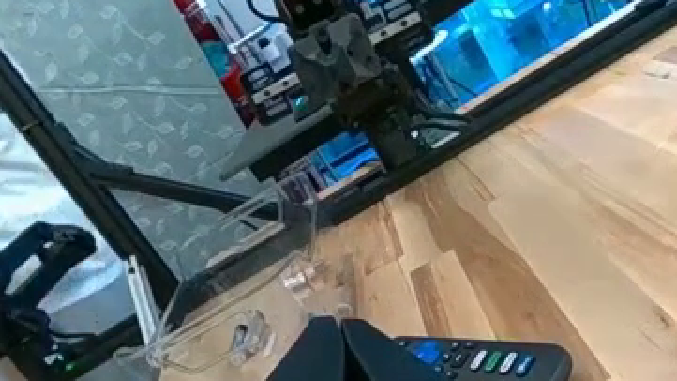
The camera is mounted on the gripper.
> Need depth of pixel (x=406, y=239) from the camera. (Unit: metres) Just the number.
0.620
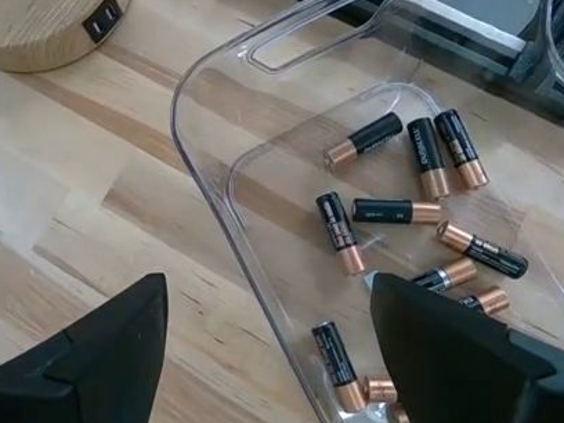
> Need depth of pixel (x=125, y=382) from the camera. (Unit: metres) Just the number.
0.073
